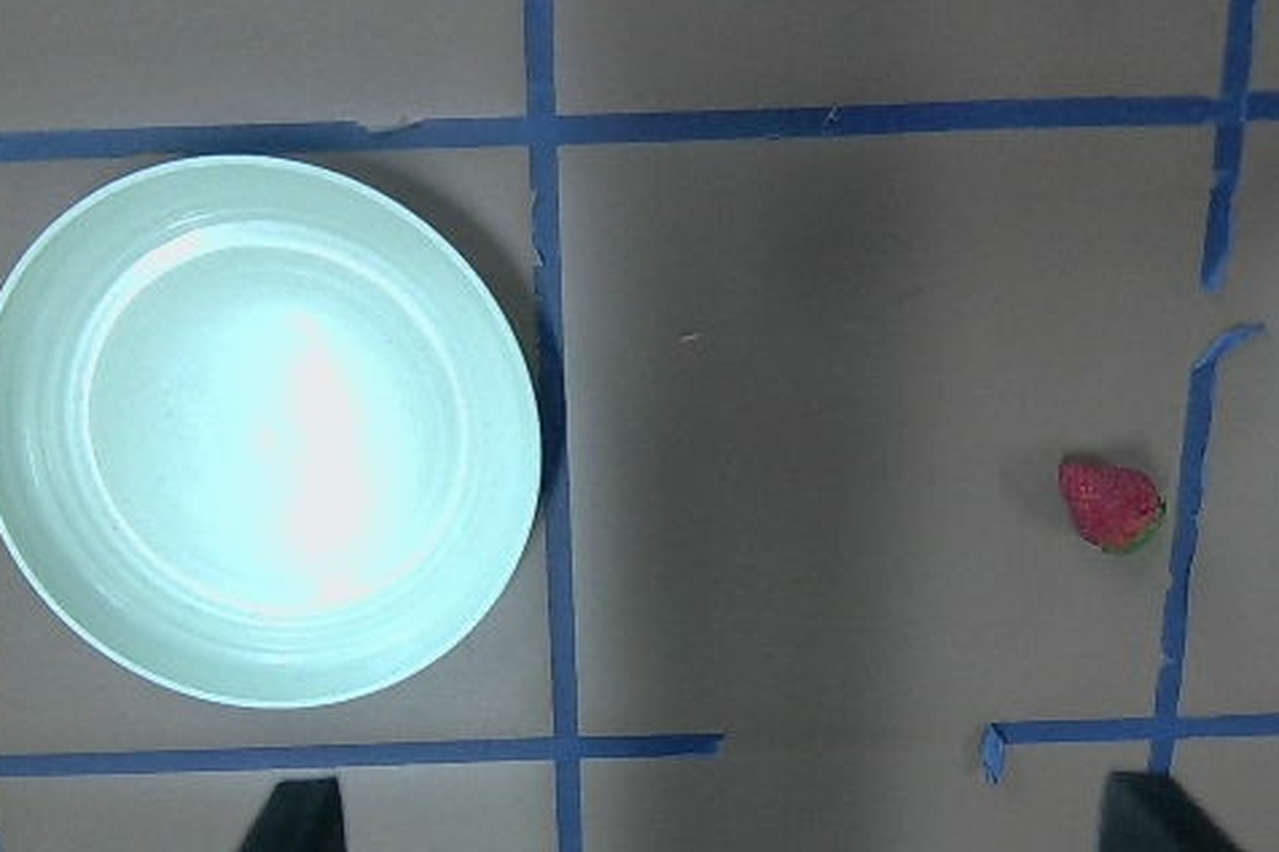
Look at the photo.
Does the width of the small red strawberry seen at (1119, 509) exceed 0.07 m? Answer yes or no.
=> no
